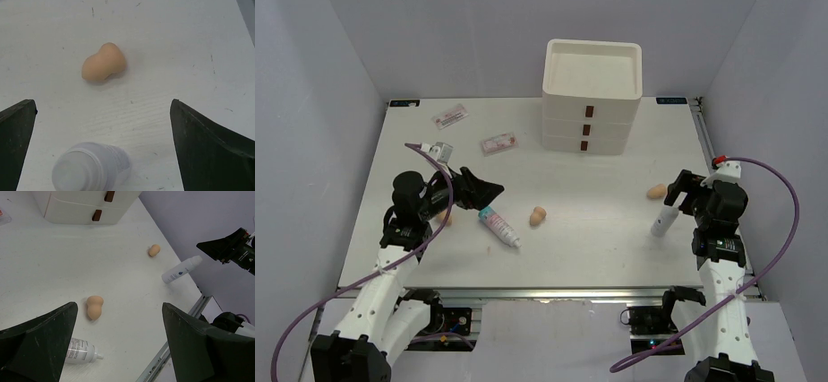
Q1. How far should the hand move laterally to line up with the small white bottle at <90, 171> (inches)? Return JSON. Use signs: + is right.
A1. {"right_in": -0.3}

